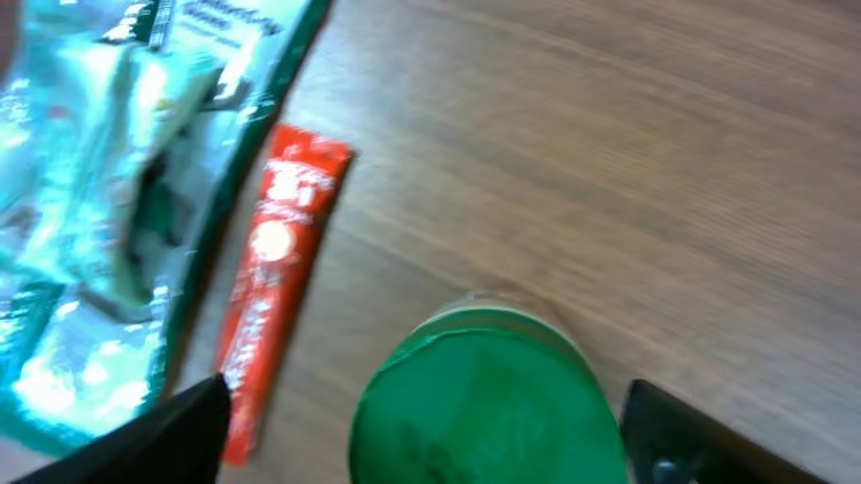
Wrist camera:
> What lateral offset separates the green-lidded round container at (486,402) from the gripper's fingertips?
0.014 m right
